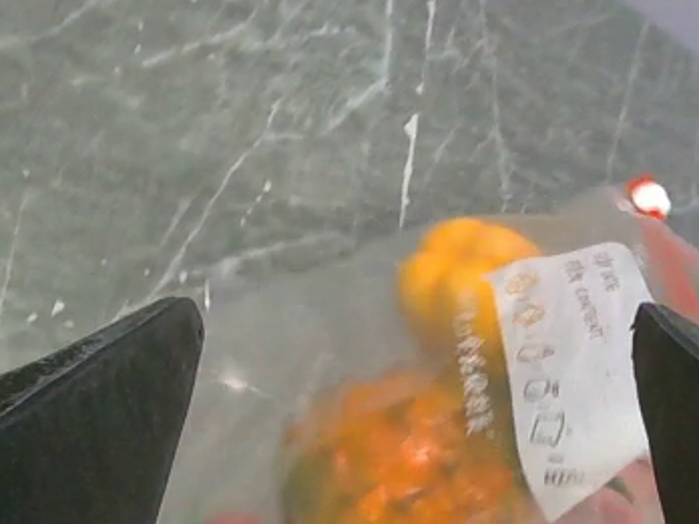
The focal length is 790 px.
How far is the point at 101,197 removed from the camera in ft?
1.44

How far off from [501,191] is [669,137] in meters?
0.27

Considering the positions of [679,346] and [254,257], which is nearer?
[679,346]

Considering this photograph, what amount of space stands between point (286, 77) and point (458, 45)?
0.574 ft

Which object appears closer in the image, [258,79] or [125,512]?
[125,512]

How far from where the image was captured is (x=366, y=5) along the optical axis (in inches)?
23.11

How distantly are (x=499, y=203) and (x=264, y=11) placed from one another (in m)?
0.23

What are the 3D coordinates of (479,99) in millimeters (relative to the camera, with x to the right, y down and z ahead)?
(106, -132, 627)

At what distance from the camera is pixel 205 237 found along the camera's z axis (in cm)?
46.6

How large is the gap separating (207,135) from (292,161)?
57mm

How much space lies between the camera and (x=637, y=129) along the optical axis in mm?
742

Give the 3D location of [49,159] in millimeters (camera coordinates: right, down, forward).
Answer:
(-156, -54, 431)

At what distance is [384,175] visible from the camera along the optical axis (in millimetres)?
550

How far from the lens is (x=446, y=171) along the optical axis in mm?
585

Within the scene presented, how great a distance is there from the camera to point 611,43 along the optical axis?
0.76m

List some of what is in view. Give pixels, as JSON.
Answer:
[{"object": "zip-top bag", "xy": [569, 340]}]

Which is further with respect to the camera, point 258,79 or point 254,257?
point 258,79

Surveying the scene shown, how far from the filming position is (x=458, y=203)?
582 mm
